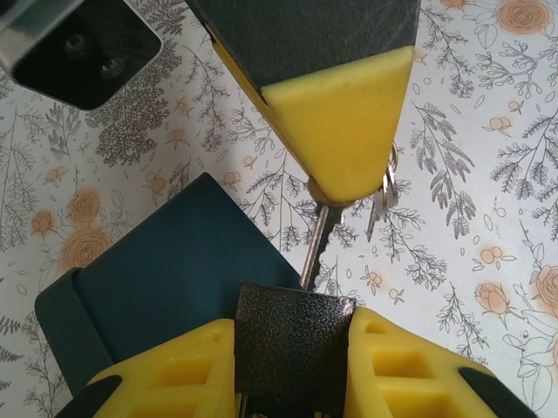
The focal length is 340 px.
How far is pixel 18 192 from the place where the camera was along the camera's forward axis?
300mm

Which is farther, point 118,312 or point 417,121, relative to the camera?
point 417,121

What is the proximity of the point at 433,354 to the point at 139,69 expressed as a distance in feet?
0.44

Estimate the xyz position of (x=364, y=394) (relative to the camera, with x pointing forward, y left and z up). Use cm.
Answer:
(5.7, -1.4, -3.1)

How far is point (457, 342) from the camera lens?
200 mm

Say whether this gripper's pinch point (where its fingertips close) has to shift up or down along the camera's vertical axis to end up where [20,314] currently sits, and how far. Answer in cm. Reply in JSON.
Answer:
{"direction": "down", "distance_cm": 4.6}

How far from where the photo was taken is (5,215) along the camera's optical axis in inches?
11.56

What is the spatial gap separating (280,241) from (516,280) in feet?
0.49

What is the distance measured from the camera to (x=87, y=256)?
10.43 inches

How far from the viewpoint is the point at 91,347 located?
4.31 inches

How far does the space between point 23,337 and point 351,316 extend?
275 millimetres

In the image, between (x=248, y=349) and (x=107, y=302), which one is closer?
(x=248, y=349)

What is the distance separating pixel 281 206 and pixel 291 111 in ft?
0.58

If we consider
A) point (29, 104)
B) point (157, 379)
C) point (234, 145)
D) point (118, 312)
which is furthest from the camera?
point (29, 104)

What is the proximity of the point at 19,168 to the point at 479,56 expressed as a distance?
41.0 cm

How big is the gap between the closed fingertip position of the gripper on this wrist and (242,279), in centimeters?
2.5

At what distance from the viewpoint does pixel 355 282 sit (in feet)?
0.73

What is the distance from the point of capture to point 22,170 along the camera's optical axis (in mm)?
309

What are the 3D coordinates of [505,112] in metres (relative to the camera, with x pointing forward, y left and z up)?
(0.247, -0.164, 0.071)

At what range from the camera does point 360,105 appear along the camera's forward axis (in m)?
0.08

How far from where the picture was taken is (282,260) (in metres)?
0.11

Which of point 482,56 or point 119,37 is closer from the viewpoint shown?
point 119,37

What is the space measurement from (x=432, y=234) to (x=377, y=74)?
17.8cm

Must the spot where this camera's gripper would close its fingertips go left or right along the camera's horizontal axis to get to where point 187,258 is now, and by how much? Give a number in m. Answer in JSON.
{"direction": "left", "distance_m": 0.034}

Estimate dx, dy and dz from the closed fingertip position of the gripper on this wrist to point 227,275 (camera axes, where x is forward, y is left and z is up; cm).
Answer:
(1.8, 1.9, 1.3)

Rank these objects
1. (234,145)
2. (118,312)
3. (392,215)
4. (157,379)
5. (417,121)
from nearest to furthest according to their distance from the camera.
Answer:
1. (157,379)
2. (118,312)
3. (392,215)
4. (417,121)
5. (234,145)

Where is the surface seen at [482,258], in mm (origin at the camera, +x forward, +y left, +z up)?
(214, -128, -31)
